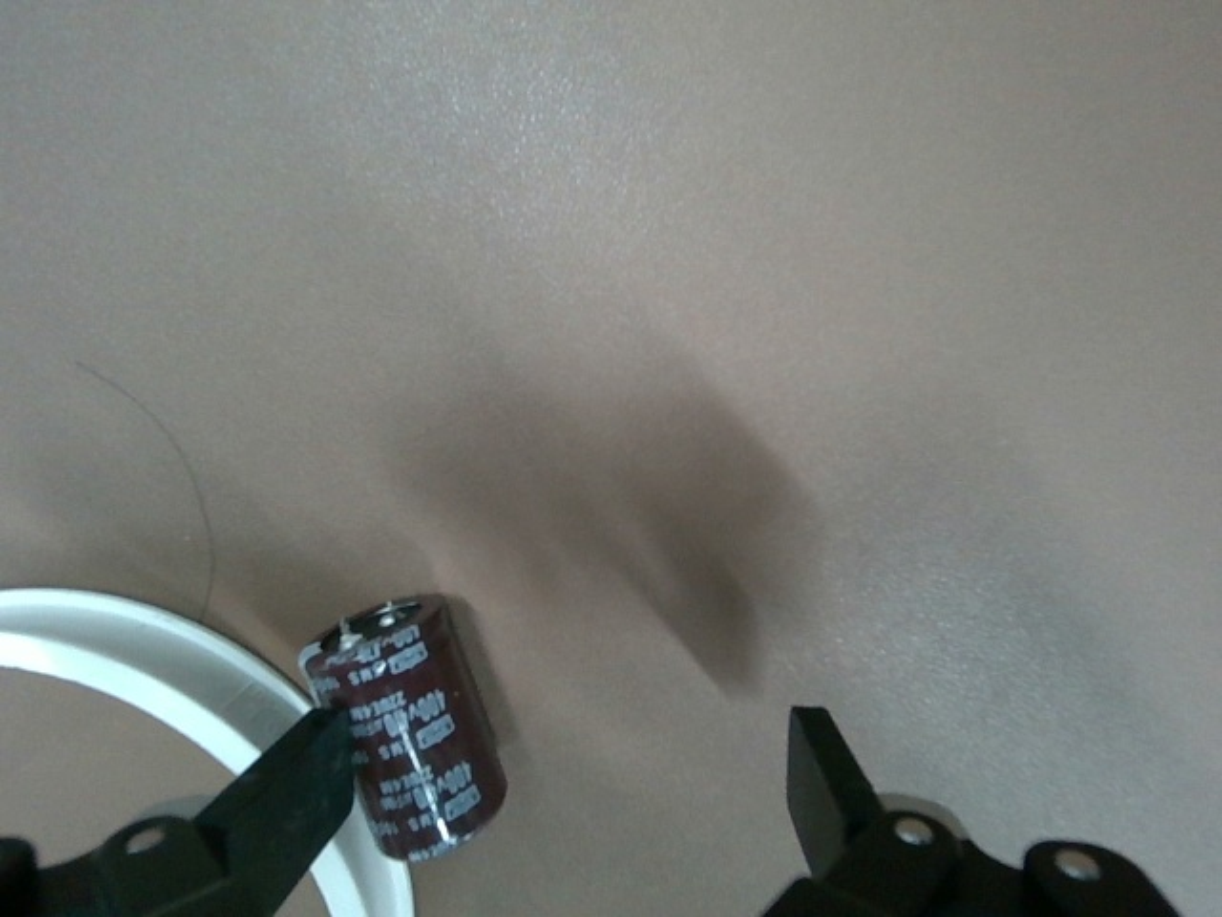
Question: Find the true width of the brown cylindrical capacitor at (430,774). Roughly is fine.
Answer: About 1 inch

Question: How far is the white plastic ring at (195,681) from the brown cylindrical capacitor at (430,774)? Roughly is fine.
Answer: About 2 inches

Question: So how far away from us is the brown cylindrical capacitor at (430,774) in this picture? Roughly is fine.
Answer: About 6 inches

